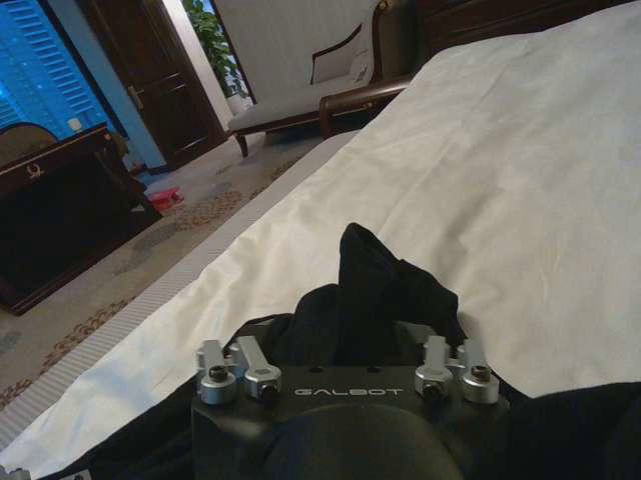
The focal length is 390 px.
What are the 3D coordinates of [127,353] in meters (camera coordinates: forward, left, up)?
(0.450, 0.218, -0.128)

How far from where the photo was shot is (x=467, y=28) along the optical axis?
97.21 inches

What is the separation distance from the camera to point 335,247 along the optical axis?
47.3cm

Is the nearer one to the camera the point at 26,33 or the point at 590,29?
the point at 590,29

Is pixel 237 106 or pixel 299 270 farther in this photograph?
pixel 237 106

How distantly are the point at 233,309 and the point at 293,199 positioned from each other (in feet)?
0.916

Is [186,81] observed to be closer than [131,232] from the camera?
No

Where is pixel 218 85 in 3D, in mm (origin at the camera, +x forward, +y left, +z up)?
(4907, 1224, 1986)

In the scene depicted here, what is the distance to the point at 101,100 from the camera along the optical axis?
14.891 feet

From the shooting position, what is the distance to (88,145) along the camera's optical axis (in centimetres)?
266.2

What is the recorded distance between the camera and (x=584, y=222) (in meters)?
0.362

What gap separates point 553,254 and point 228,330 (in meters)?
0.321

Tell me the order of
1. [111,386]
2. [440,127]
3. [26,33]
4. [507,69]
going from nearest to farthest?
[111,386] < [440,127] < [507,69] < [26,33]

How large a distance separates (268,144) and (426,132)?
11.157ft

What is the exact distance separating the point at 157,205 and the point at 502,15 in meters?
2.827

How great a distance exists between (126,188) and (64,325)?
1.314m

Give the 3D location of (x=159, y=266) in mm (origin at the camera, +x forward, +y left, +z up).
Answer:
(2296, 919, -138)

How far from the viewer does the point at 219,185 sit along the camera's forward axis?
3.317 metres

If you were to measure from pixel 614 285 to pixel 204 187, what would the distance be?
11.130 ft

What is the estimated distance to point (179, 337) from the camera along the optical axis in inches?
17.15

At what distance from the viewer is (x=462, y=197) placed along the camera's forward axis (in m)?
0.461

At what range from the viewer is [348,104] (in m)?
1.610

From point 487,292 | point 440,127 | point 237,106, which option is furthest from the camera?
point 237,106
